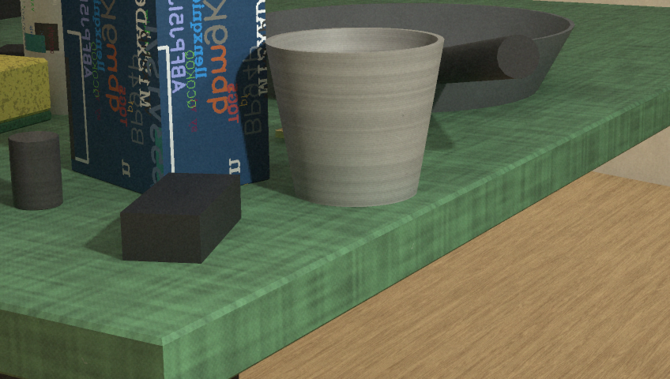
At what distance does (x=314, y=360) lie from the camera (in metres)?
2.947

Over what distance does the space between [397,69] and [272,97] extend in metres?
0.310

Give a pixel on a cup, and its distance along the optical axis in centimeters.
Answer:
(355, 110), 62.1 centimeters

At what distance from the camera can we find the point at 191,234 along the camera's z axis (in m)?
0.556

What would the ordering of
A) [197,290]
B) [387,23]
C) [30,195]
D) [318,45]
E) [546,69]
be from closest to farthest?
[197,290] → [30,195] → [318,45] → [546,69] → [387,23]

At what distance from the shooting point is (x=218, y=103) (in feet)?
2.180

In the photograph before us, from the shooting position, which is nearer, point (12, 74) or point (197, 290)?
point (197, 290)

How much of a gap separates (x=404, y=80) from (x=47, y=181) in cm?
17.7

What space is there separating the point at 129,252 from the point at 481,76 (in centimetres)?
23.4

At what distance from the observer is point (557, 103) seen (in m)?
0.883

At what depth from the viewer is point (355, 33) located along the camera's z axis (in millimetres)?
691

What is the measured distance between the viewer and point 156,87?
642mm

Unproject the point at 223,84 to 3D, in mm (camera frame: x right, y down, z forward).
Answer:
(-55, -52, 664)

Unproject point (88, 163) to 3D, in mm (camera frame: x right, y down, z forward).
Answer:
(-129, -14, 704)

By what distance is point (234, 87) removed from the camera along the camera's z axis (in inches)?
26.34

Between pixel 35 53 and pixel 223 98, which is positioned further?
pixel 35 53

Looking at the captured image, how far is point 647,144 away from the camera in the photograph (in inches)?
173.04

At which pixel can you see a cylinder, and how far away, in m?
(35, 170), 0.639 m

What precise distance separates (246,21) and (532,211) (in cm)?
349.6
